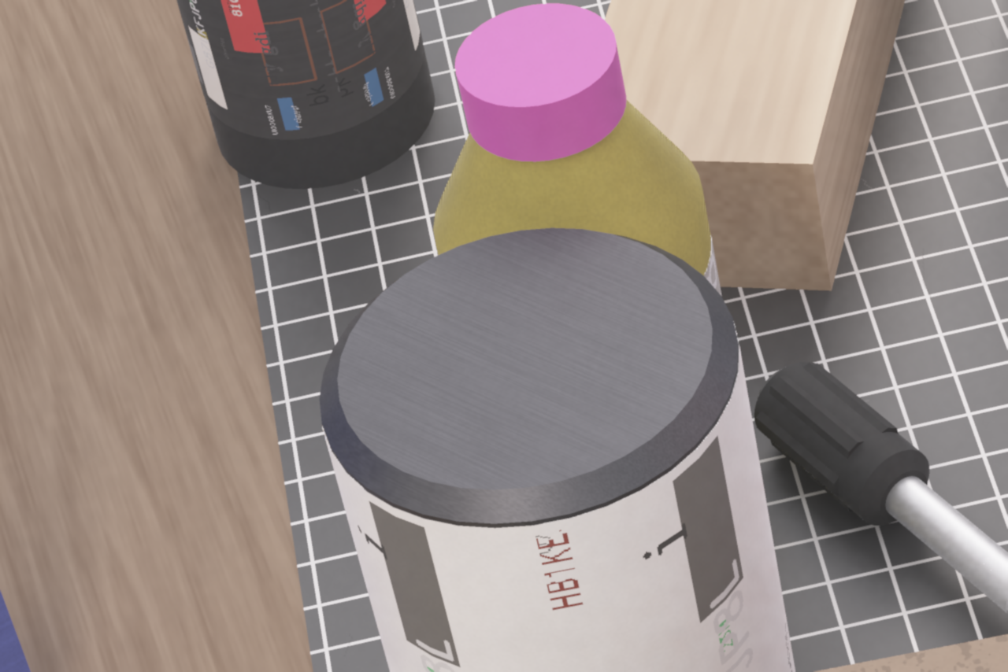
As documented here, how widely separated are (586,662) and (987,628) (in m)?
0.116

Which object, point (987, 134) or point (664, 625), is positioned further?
point (987, 134)

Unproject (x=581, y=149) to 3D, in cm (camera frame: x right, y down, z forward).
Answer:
(1.4, -3.4, 69.9)

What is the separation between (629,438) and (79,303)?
0.253m

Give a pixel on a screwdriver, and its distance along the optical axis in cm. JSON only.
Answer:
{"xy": [872, 469], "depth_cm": 76.0}

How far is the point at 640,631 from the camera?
66.1 centimetres

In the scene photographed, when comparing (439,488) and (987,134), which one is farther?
(987,134)

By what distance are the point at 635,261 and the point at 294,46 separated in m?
0.197

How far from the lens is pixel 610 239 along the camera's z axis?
0.682 meters

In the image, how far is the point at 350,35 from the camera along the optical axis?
0.857 metres

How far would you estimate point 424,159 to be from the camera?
88.2cm

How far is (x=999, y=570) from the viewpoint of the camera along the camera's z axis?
29.09 inches

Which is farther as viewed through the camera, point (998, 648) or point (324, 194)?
point (324, 194)

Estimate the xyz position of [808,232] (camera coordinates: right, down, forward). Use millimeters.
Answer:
(65, -22, 816)

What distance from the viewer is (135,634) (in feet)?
2.579

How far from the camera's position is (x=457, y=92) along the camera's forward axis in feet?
2.948

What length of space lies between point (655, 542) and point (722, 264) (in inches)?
7.35

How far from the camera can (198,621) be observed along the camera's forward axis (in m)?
0.786
